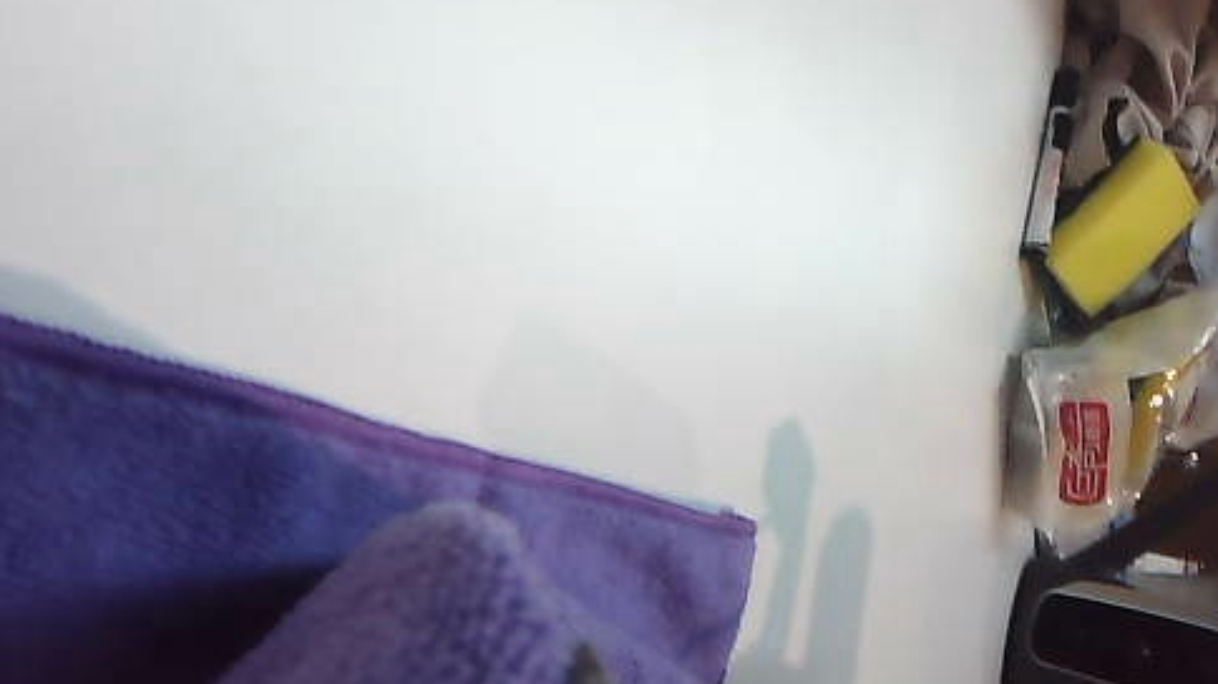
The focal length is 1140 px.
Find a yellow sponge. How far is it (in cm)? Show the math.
Position in the image: (1118, 227)
Edges: (1063, 285), (1182, 165)
Apparent size = √((1182 − 1063)² + (285 − 165)²) = 169 px
Physical size ≈ 10.9 cm
Distance = focal length × physical size ÷ apparent size = 1140 × 10.9 ÷ 169 = 73.5 cm
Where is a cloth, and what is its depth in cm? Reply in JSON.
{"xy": [134, 582], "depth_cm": 16.9}
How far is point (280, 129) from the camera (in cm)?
18.8
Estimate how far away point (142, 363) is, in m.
0.167
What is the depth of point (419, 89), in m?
0.216
